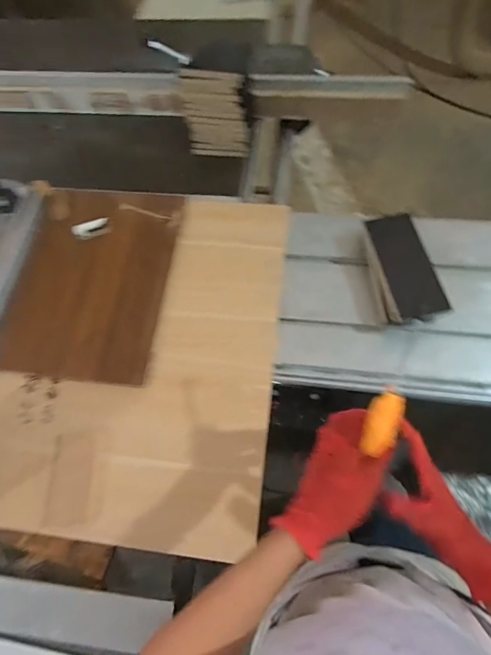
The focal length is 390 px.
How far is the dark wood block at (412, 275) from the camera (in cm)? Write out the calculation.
Opposite edges: (380, 217), (422, 321)
Actual size ≈ 21.5 cm
Apparent size = √((422 - 380)² + (321 - 217)²) = 112 px
Depth = focal length × actual size / apparent size = 390 × 21.5 / 112 = 74.9 cm
